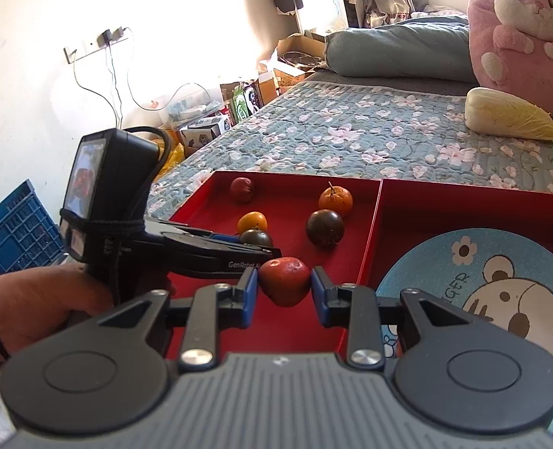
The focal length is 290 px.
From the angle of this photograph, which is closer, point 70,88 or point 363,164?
point 363,164

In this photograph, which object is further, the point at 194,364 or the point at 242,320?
the point at 242,320

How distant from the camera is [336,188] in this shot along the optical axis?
1.074 ft

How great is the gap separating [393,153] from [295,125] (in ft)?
0.731

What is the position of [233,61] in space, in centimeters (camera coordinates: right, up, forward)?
(-28.4, 105.8, 166.0)

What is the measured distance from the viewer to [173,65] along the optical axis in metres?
1.333

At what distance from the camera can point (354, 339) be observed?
66mm

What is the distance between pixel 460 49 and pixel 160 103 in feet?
3.916

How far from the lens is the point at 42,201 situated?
97.5 cm

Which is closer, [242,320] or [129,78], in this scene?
[242,320]

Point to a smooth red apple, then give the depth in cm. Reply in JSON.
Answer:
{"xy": [285, 286], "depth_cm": 13.7}

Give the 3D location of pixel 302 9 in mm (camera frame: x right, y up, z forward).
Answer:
(209, 1782, 1920)

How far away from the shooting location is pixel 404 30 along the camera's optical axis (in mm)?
615

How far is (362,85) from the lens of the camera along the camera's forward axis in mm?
673

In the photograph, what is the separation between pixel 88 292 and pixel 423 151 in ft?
1.496

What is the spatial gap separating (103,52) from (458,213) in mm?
1479

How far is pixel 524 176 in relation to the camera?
0.299 meters

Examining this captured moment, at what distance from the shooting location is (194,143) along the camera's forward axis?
4.068ft
